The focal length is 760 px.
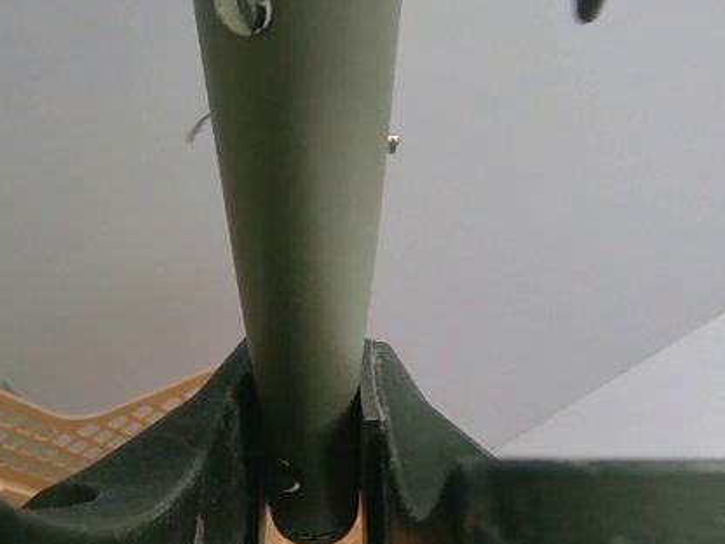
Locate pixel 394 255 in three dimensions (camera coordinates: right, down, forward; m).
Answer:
(0.031, -0.016, 0.741)

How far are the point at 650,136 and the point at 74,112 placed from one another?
538mm

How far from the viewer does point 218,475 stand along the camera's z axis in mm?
82

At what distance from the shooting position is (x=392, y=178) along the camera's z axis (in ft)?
2.310

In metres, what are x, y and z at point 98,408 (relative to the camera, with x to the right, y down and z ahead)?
(-0.268, 0.138, 0.761)

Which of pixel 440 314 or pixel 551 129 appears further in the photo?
pixel 440 314

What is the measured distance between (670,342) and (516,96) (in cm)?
34.6

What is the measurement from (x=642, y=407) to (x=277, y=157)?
0.813 meters

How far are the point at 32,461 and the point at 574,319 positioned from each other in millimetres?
543

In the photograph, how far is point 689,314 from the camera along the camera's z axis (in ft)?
2.733

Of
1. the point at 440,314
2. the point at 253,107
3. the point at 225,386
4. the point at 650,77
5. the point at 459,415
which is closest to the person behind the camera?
the point at 253,107

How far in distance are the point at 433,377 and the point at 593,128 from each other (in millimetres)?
301

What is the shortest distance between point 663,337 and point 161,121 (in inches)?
22.70

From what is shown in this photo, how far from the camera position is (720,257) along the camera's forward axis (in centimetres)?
80.9

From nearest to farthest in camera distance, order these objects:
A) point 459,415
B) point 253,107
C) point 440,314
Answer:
point 253,107 < point 440,314 < point 459,415

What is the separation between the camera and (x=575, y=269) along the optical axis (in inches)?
30.84

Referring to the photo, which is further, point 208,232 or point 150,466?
point 208,232

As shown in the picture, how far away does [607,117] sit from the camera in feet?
2.359

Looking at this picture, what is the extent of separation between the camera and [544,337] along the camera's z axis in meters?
0.812

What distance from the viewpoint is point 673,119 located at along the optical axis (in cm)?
73.3

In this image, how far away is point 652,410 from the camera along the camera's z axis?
812mm

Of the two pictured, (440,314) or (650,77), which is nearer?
(650,77)

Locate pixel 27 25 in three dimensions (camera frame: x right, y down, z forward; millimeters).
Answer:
(-279, -205, 617)
